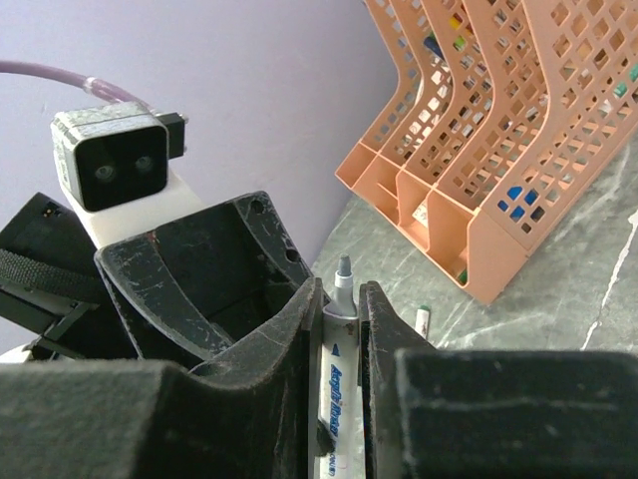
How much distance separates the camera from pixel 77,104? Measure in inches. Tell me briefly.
In this image, the depth of pixel 77,104 is roughly 24.5 inches.
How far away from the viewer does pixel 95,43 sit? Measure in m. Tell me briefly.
From the viewpoint of this photo, pixel 95,43 is 0.624 metres away.
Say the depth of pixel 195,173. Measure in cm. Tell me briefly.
The distance between the lens and pixel 195,173 is 69.9 centimetres.
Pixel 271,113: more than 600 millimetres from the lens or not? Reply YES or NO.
YES
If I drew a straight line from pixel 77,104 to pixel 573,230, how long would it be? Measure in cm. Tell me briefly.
Pixel 77,104 and pixel 573,230 sit about 64.3 centimetres from each other.
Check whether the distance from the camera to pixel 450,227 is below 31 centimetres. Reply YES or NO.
NO
